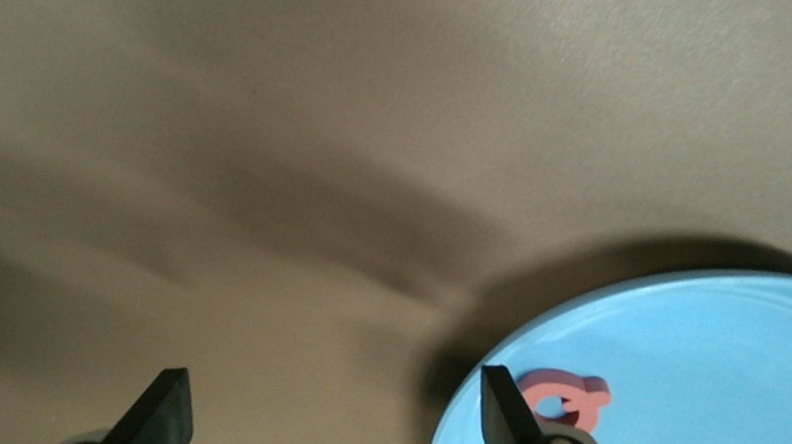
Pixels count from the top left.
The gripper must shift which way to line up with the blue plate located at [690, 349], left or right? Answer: My answer: right.
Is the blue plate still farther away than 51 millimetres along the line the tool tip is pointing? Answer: no
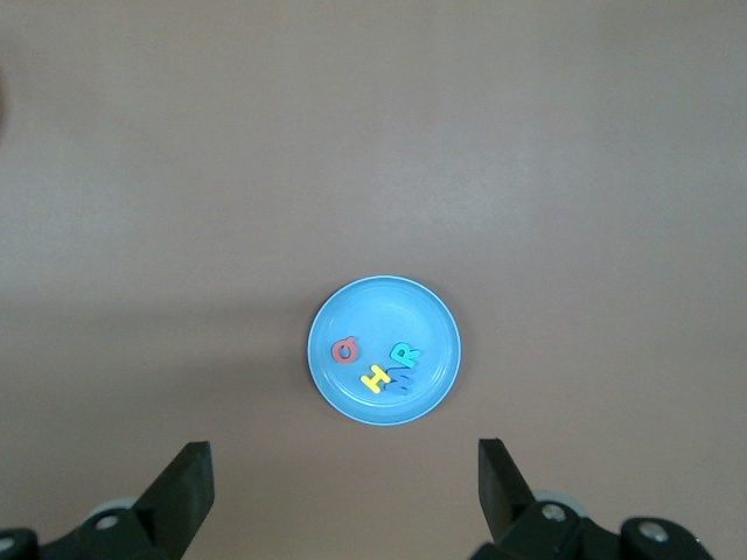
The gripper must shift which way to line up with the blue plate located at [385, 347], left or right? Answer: My answer: right.
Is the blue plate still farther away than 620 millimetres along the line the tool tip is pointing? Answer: no
